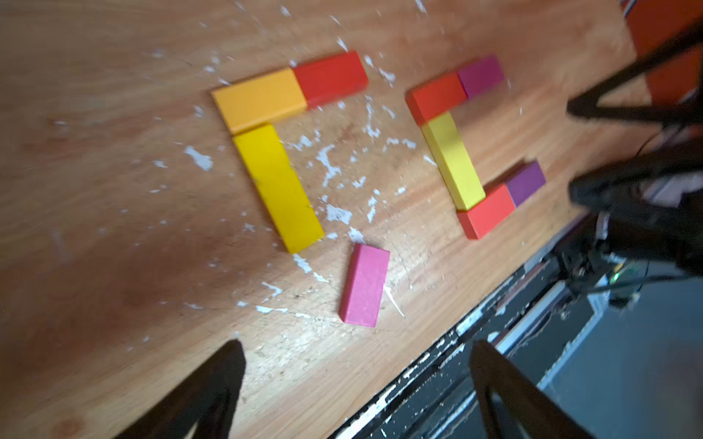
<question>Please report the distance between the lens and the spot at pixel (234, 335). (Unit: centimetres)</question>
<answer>18.1 cm.</answer>
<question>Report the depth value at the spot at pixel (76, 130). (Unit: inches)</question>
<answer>6.2 in.</answer>
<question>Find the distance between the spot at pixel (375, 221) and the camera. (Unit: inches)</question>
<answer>8.8 in.</answer>
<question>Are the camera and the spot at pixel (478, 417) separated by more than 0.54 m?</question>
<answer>No.</answer>
